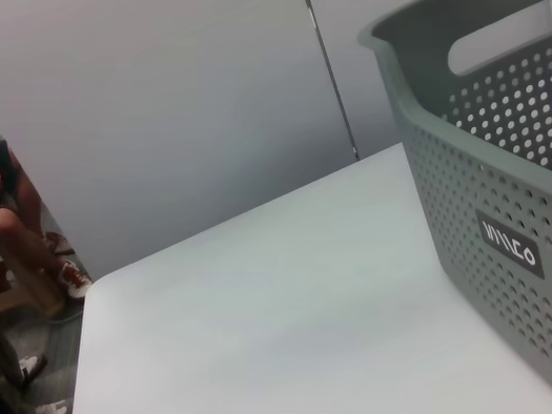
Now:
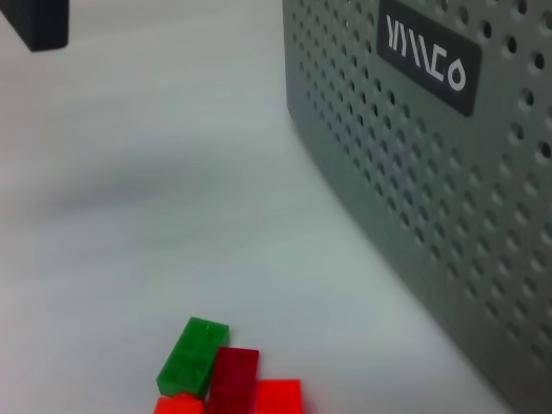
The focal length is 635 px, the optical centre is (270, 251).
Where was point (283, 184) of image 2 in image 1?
[448, 325]
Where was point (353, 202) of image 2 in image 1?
[502, 332]
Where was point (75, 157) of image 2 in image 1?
[297, 330]
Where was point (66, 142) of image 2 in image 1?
[290, 320]
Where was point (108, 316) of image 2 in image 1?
out of view
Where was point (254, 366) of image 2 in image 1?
out of view
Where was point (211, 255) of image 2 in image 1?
[404, 387]
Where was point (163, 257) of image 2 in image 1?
[371, 393]
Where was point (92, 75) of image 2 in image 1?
[296, 266]
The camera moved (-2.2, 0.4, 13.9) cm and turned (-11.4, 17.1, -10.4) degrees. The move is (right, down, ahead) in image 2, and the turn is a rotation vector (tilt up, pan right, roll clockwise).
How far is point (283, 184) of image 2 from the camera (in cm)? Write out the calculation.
In image 1: (448, 325)
Lens distortion: small
Without the rotation = (448, 325) rotated by (11.4, -17.1, 10.4) degrees = (250, 210)
Disparity in x = 250 - 283 = -33 px
Pixels from centre = 250 - 270 = -20 px
Depth = (focal length * move right - pixels from centre * move ahead) / disparity = (635 * (-2.2) - (-20) * 13.9) / (-33) = (-1397 - (-278)) / (-33) = -1119 / (-33) = 33.9 cm
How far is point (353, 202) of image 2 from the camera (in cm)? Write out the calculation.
In image 1: (502, 332)
Lens distortion: small
Without the rotation = (502, 332) rotated by (11.4, -17.1, 10.4) degrees = (296, 225)
Disparity in x = 296 - 353 = -57 px
Pixels from centre = 296 - 270 = 26 px
Depth = (focal length * move right - pixels from centre * move ahead) / disparity = (635 * (-2.2) - 26 * 13.9) / (-57) = (-1397 - 361.4) / (-57) = -1758.4 / (-57) = 30.8 cm
